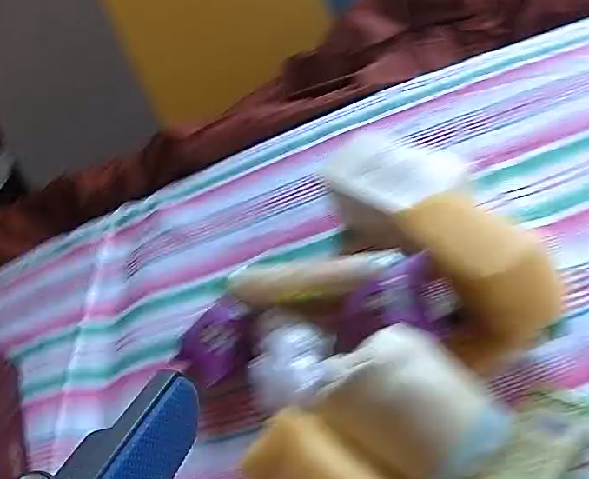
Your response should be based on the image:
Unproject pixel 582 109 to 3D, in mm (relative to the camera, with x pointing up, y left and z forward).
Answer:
(100, -216, 356)

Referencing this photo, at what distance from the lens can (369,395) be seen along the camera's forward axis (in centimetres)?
21.1

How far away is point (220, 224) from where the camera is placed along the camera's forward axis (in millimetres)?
448

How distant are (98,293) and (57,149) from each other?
2.418ft

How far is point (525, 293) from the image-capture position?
212 millimetres

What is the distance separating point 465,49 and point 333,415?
51.4cm

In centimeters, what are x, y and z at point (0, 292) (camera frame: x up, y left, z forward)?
(-6.4, 35.4, 56.8)

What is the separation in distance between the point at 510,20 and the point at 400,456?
58.7 cm

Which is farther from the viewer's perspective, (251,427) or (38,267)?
(38,267)

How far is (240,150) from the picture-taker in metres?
0.528

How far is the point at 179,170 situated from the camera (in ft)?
1.765

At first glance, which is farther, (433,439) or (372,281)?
(372,281)

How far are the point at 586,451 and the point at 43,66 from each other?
111.2cm

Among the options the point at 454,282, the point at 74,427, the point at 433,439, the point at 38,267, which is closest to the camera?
the point at 433,439

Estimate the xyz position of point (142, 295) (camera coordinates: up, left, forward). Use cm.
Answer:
(-4.6, 12.8, 43.1)

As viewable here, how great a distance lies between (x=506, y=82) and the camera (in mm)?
420

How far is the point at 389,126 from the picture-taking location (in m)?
0.444

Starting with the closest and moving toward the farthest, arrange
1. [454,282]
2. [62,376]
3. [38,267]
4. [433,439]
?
[433,439] → [454,282] → [62,376] → [38,267]

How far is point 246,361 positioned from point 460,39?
481mm

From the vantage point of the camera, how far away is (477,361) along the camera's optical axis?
23.7cm

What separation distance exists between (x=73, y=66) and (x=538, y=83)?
90.2 cm

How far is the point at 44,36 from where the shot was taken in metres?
0.952

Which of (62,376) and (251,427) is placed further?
(62,376)
